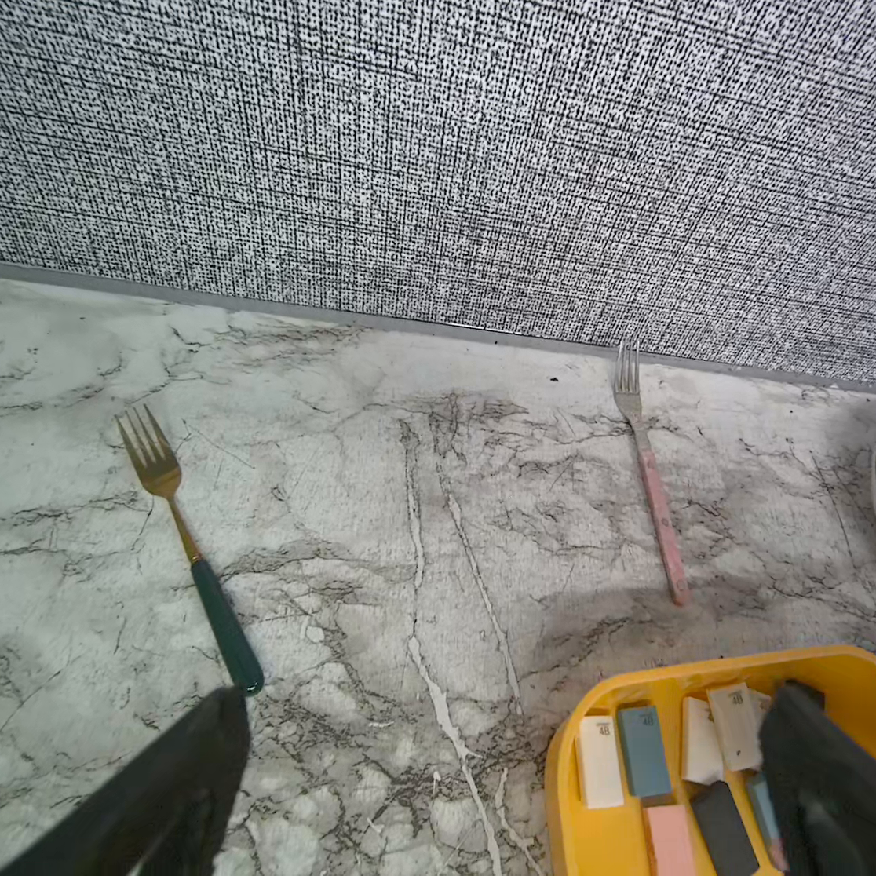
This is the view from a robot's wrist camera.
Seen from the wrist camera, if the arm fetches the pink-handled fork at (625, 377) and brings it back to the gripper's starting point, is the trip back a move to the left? Yes.
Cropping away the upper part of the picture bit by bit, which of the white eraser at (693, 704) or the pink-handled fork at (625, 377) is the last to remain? The white eraser.
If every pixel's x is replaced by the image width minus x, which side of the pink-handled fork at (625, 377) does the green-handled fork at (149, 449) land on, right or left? Right.
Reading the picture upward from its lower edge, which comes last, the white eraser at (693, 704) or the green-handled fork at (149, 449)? The green-handled fork.
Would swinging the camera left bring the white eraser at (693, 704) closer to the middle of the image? No.
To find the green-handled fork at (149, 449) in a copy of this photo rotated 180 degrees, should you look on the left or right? Right.
